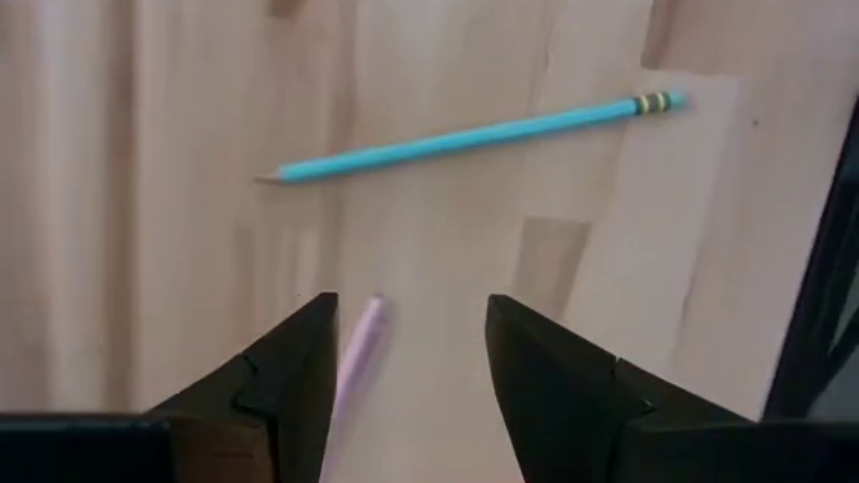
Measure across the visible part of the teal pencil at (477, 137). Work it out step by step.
Physical size ~ 19.0 cm
Opposite edges: (262, 179), (685, 97)
Size in the image = sqrt((685 - 262)**2 + (179 - 97)**2) = 431 px
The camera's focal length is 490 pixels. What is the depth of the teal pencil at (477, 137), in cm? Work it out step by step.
Distance = focal length * physical size / size in the image = 490 * 19.0 / 431 = 21.6 cm
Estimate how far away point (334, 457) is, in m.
0.255
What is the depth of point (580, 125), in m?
0.215
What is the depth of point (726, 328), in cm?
23.2
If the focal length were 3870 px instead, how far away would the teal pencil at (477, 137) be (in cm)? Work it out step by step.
Distance = focal length * physical size / size in the image = 3870 * 19.0 / 431 = 170.6 cm
